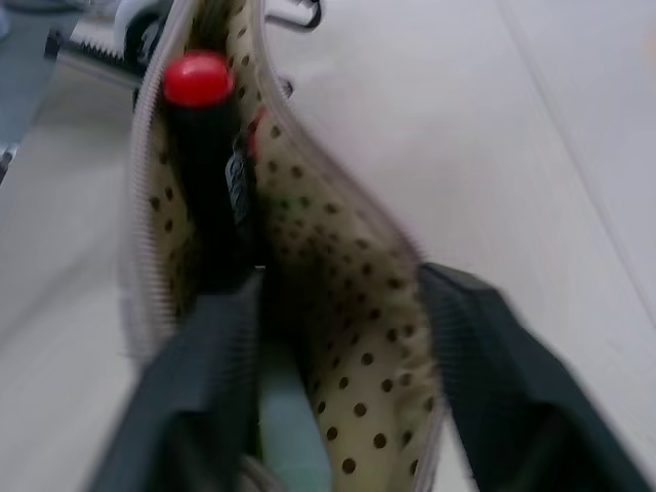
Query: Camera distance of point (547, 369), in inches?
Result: About 2.6 inches.
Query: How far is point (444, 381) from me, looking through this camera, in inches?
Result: About 3.4 inches.
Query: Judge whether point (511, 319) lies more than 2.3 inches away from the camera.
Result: Yes.
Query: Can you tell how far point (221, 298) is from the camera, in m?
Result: About 0.078 meters.
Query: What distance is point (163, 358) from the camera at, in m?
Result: About 0.066 meters.
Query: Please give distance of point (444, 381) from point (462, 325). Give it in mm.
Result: About 19 millimeters.
